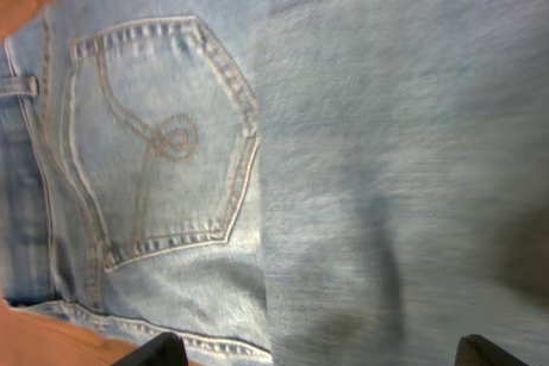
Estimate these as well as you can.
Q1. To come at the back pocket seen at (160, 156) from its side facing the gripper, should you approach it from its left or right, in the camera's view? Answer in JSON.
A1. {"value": "right"}

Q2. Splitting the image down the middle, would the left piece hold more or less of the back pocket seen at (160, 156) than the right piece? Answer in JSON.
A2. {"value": "more"}

